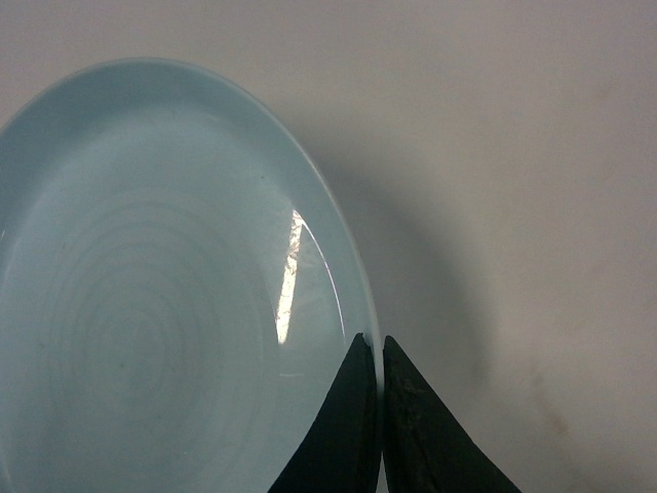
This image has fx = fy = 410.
Prompt: The spot at pixel (543, 471) is how far from the tray located at (155, 298) in centimeters? Just the number.
Response: 12

Prompt: What's the distance from my viewpoint to the spot at pixel (463, 93) in centimeters? Just the number.
Response: 13

Prompt: Give me the range from the camera to the tray located at (155, 298). Report lengths in centimeters. Just the number.
Response: 13

Prompt: Taking depth into account, what's the distance between the spot at pixel (37, 396) and the spot at pixel (463, 93) in centimeters? Just the number.
Response: 18

